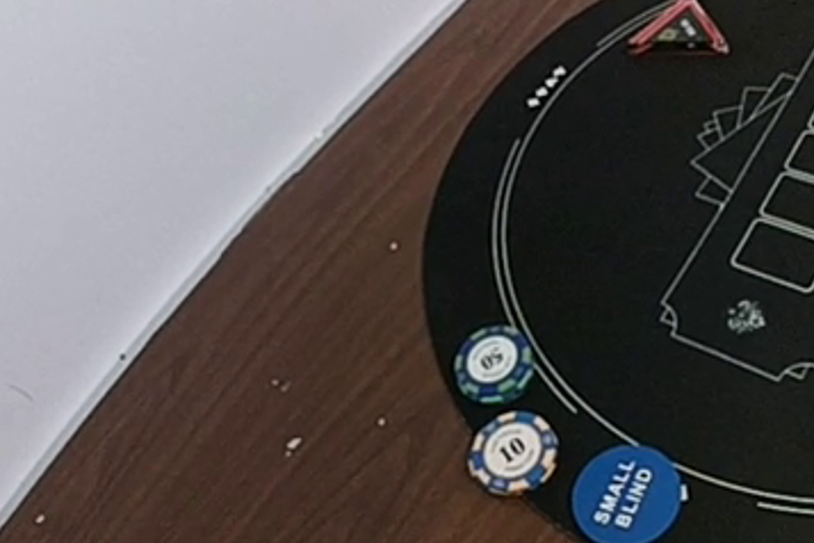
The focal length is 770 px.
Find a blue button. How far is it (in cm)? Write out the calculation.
Pixel: (630, 493)
Endpoints: (577, 522), (675, 473)
Size in the image = √((675 - 577)² + (522 - 473)²) = 110 px
Physical size ≈ 4.8 cm
Distance = focal length × physical size / size in the image = 770 × 4.8 / 110 = 33.6 cm
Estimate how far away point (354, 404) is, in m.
0.418
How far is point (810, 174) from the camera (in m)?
0.385
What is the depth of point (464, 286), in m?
0.433
